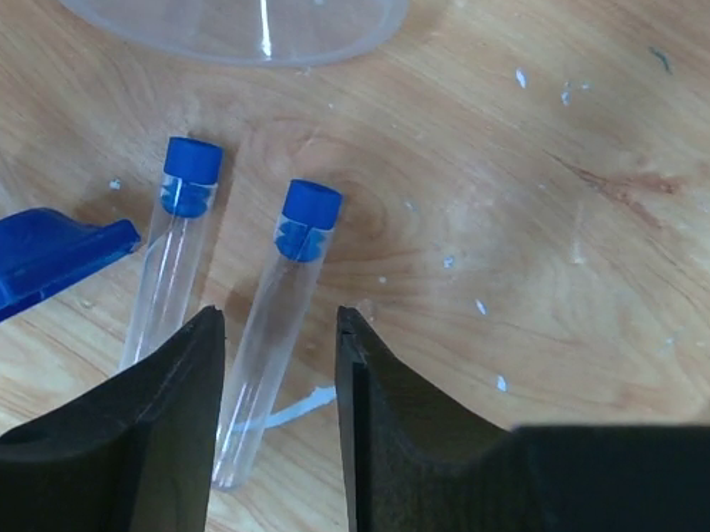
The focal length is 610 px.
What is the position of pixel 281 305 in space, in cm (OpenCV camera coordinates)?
(-1.9, 1.0, 15.4)

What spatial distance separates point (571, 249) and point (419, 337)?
4.2 centimetres

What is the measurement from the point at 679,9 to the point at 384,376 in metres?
0.10

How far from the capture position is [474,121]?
0.467 feet

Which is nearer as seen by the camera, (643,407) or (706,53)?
(706,53)

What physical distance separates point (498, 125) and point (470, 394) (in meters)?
0.07

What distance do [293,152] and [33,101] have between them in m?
0.07

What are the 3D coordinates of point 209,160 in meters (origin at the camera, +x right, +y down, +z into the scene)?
(-0.033, -0.024, 0.137)

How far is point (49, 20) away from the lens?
0.14 meters

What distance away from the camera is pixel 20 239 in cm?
11.4

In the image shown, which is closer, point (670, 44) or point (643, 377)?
point (670, 44)

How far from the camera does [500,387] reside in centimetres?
15.9

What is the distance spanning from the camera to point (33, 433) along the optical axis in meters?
0.07

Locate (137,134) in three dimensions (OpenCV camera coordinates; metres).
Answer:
(-0.053, -0.032, 0.144)

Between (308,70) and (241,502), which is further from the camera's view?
(241,502)

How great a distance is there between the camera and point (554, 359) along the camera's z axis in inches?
6.18

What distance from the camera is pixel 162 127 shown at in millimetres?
143

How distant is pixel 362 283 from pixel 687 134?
81mm

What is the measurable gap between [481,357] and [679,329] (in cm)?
4.7

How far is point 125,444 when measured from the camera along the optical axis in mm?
69

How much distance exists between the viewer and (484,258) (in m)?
0.15
